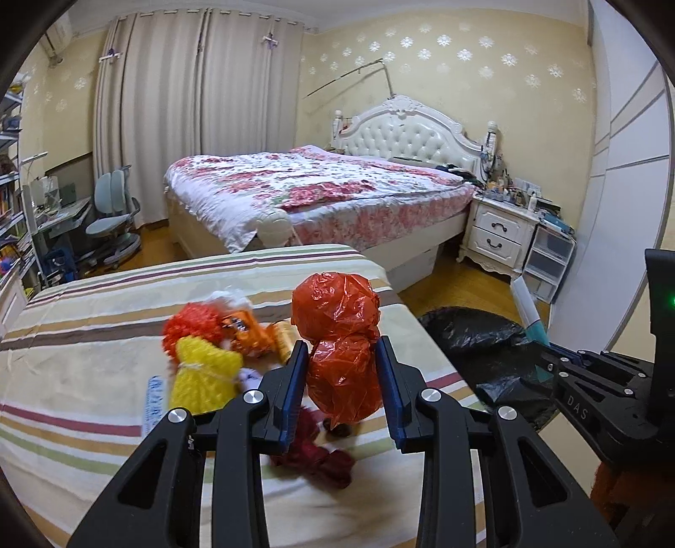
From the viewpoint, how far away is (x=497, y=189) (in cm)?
170.1

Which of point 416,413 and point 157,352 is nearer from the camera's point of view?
point 416,413

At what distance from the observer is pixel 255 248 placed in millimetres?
675

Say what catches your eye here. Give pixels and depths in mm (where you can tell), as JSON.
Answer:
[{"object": "orange net", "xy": [190, 327]}, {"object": "striped bed cover", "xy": [106, 304]}, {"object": "yellow foam net", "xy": [203, 375]}, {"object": "crumpled orange plastic bag", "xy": [338, 337], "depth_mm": 115}, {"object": "white sachet", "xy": [154, 398], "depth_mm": 152}, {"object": "tube", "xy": [525, 310], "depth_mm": 180}]

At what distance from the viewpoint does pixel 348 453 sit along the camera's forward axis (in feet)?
0.504

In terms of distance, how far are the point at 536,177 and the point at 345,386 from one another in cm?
234.6

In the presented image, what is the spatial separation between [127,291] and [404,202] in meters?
1.053

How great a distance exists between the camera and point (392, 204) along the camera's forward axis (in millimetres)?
1017

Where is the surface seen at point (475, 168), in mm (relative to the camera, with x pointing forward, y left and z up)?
(1849, -1153, 983)

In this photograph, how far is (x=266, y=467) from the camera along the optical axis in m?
0.146

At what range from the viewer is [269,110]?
2569mm

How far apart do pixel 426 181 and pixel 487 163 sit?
2.876 feet

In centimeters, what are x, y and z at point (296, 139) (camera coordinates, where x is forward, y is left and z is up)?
(312.3, 61.0, 196.8)

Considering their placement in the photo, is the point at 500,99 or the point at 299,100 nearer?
the point at 500,99

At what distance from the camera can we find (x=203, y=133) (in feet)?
7.072

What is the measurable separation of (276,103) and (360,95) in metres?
1.047

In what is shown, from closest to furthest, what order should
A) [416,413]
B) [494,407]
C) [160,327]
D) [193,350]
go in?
[416,413]
[193,350]
[160,327]
[494,407]

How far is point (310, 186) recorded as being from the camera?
35.12 inches
